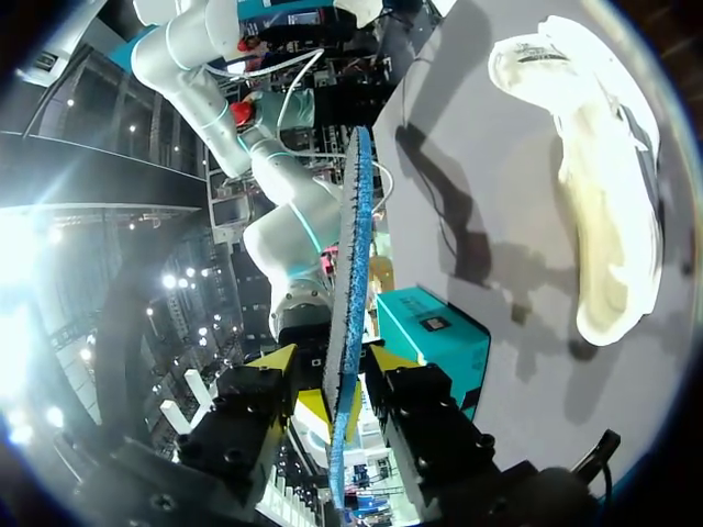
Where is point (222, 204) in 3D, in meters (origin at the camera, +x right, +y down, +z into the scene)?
(-1.273, -0.610, 2.155)

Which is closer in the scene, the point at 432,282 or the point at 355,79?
the point at 432,282

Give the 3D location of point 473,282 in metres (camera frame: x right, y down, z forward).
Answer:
(0.253, 0.039, 0.402)

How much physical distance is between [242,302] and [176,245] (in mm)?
2415

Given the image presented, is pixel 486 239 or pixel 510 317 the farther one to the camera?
pixel 486 239

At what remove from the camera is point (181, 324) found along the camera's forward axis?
462.1cm

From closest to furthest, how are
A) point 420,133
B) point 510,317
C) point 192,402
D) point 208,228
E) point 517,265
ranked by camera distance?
1. point 517,265
2. point 510,317
3. point 420,133
4. point 192,402
5. point 208,228

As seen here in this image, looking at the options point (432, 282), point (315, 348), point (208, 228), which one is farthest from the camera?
point (208, 228)

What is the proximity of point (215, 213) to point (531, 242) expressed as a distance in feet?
8.391

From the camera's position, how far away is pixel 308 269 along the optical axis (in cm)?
35.4

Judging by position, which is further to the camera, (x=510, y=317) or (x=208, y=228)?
(x=208, y=228)

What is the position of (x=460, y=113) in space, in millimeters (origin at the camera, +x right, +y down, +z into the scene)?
(212, -270, 318)

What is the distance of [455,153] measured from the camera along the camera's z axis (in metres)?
0.378

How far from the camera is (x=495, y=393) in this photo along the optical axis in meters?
0.324

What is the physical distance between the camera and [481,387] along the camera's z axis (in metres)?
0.374

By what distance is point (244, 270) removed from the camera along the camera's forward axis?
581.5 cm

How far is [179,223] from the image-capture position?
15.434 ft

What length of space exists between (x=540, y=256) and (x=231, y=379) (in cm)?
34.3

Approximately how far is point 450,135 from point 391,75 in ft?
7.895

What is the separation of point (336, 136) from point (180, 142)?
493.6cm

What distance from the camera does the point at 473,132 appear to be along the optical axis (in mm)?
304

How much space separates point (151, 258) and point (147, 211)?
3.423 feet

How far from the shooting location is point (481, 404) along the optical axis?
1.204 feet
